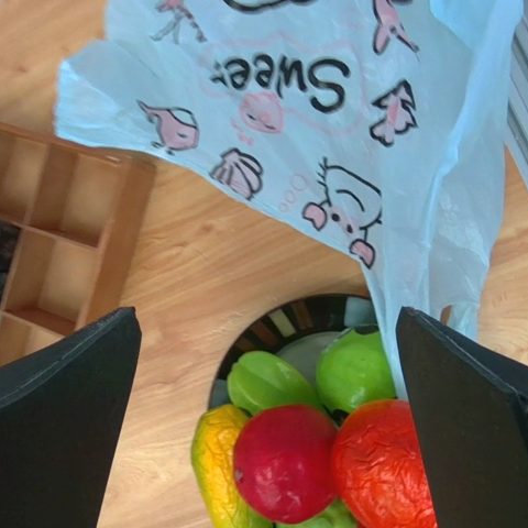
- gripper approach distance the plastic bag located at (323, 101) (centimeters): 20.7
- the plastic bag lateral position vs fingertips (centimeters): 3.8 to the right
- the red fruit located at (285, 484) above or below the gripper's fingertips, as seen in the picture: below
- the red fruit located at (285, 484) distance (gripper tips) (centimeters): 18.2
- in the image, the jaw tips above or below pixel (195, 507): above
